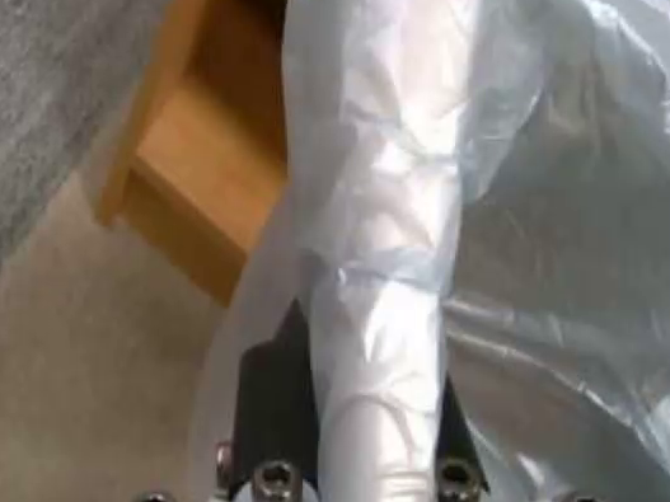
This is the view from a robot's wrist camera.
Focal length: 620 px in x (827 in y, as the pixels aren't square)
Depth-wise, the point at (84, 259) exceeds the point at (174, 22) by 63mm.
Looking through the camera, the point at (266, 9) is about 597mm away.
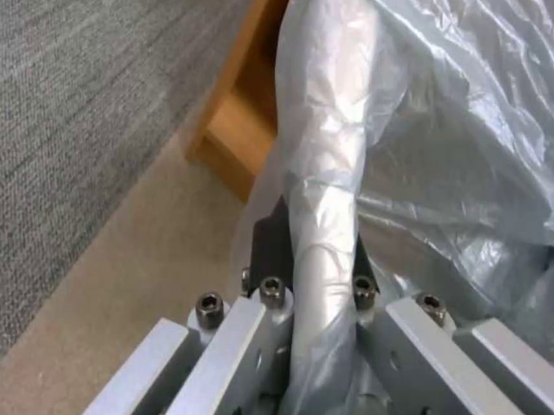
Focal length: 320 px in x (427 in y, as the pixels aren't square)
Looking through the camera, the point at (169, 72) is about 518mm away.
